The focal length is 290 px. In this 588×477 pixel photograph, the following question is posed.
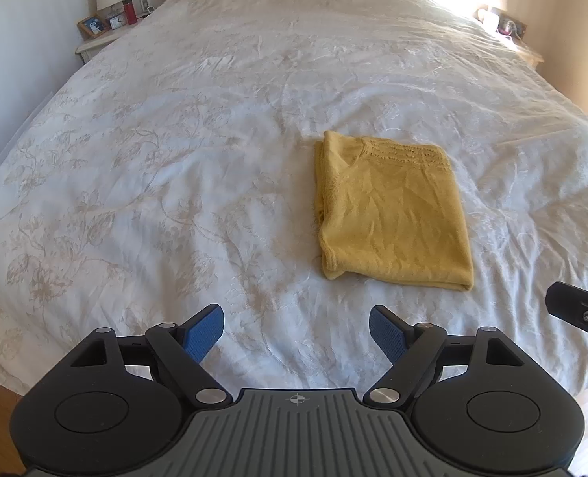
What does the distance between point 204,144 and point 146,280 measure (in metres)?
0.253

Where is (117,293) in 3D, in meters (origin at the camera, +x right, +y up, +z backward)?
(-0.228, -0.070, -0.324)

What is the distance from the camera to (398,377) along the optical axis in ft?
0.215

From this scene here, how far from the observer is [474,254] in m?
0.345

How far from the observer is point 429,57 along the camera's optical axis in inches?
27.19

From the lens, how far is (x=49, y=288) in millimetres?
303

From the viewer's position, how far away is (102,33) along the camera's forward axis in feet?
3.977

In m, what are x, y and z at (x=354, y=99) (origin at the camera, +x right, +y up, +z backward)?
(0.119, 0.278, -0.530)

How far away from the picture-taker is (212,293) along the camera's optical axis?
1.061ft

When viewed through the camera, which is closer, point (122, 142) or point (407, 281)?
point (407, 281)

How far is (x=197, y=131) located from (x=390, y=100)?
1.261 feet

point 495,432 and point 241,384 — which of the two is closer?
point 495,432

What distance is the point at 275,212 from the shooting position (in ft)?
1.282

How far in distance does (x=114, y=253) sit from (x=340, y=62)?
644 mm

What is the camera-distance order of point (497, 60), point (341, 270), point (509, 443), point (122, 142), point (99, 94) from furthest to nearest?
point (497, 60) > point (99, 94) > point (122, 142) > point (341, 270) > point (509, 443)

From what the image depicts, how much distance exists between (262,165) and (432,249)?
27.5 centimetres

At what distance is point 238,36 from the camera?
75.2cm

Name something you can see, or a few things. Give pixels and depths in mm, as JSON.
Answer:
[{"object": "bed", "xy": [150, 145], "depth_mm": 467}]
